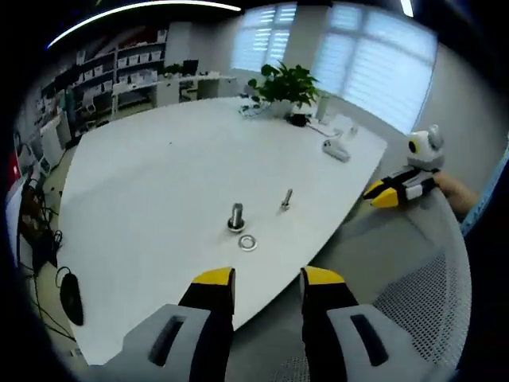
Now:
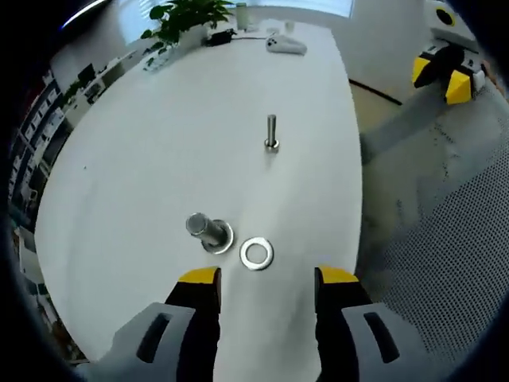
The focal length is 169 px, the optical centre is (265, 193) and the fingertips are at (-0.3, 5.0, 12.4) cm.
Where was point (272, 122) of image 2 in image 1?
[289, 193]
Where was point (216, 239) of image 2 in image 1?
[236, 223]
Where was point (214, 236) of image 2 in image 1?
[237, 221]
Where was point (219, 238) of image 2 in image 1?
[239, 222]
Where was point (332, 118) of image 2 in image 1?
[328, 209]
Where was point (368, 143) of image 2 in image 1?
[341, 233]
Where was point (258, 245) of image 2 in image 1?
[251, 240]
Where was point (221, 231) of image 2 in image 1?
[241, 221]
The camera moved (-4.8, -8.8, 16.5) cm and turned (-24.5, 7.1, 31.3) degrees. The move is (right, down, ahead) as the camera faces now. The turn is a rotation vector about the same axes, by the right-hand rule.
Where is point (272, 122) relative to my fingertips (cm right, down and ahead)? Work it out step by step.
In image 1: (289, 193)
Lens distortion: small
Corrected for the turn = (289, 193) rotated by (24.5, -7.1, -31.3) degrees = (245, 112)
Disparity in x = 245 − 272 = -27 px
Pixels from centre = 245 − 265 = -20 px
Depth = (focal length × move right − pixels from centre × move ahead) ÷ disparity = (169 × (-4.8) − (-20) × 16.5) ÷ (-27) = (-811.2 − (-330)) ÷ (-27) = -481.2 ÷ (-27) = 17.8 cm
Right of the camera ≈ 0.7 cm
Down from the camera ≈ -8.1 cm
Offset = (right, down, depth) − fingertips = (0.7, -8.1, 17.8) − (-0.3, 5.0, 12.4) = (1.0, -13.1, 5.4) cm
If I closed now, would that point be between the fingertips? no
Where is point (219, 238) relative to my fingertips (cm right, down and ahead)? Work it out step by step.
In image 1: (239, 222)
Lens distortion: small
Corrected for the turn = (239, 222) rotated by (24.5, -7.1, -31.3) degrees = (217, 168)
Disparity in y = 168 − 238 = -70 px
Pixels from centre = 168 − 193 = -25 px
Depth = (focal length × move down − pixels from centre × move ahead) ÷ disparity = (169 × (-8.8) − (-25) × 16.5) ÷ (-70) = (-1487.2 − (-412.5)) ÷ (-70) = -1074.7 ÷ (-70) = 15.4 cm
Right of the camera ≈ -4.5 cm
Down from the camera ≈ 4.3 cm
Offset = (right, down, depth) − fingertips = (-4.5, 4.3, 15.4) − (-0.3, 5.0, 12.4) = (-4.2, -0.7, 3.0) cm
If I closed now, would that point be between the fingertips? no
